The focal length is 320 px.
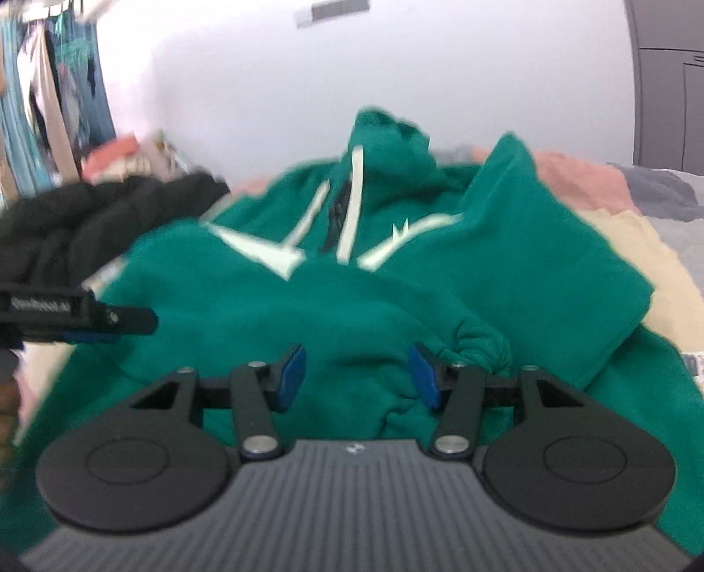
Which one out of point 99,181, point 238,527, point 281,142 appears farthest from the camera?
point 281,142

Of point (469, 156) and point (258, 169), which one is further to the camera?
point (258, 169)

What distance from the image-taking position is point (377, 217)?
0.366m

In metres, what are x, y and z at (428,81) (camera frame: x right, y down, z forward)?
(0.328, -0.893, 1.306)

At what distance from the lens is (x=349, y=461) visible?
0.181ft

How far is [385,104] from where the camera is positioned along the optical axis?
140.9 centimetres

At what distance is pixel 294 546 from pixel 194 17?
6.901 feet

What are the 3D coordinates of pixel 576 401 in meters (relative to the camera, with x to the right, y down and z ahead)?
(0.056, 0.032, 0.068)

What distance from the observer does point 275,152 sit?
1.655m

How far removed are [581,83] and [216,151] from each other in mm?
1989

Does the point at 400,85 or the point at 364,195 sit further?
the point at 400,85

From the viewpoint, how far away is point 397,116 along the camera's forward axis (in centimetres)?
143.1

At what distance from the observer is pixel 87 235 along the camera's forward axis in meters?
0.445

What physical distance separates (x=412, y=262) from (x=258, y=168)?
1.684 meters

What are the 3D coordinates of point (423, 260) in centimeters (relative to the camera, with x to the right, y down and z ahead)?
(5.3, -1.3, 26.2)

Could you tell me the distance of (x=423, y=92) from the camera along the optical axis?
1.341 metres

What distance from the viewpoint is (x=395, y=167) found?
36.8cm

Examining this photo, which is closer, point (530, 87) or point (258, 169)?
point (530, 87)

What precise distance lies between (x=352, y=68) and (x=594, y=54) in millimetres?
1205

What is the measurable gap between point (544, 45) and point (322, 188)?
1425 mm

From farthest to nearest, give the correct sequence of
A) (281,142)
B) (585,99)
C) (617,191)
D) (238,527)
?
(281,142) → (585,99) → (617,191) → (238,527)

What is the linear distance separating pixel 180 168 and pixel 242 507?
6.756 feet

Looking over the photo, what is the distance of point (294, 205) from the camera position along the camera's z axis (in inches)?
18.93
